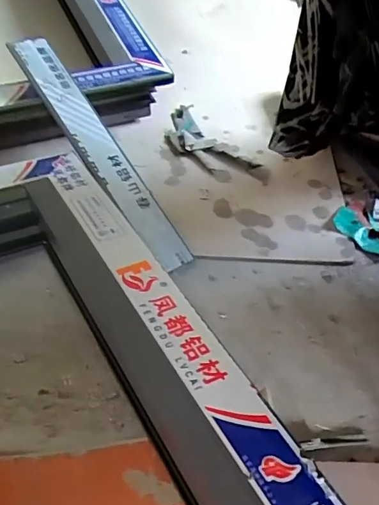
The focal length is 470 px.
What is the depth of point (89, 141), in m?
0.498
